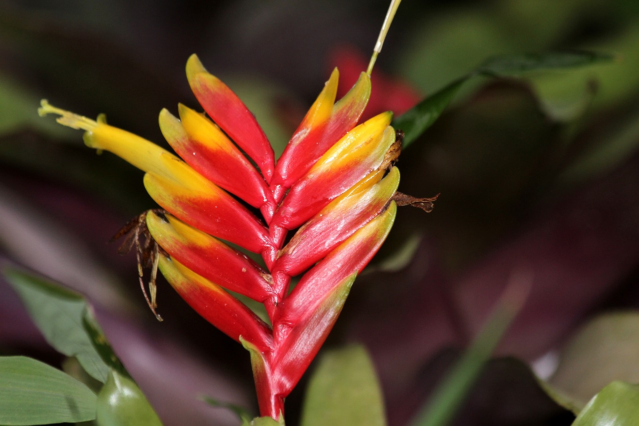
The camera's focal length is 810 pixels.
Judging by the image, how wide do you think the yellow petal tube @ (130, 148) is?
7 millimetres
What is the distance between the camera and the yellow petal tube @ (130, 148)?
194 millimetres
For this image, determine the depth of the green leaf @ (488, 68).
221 millimetres
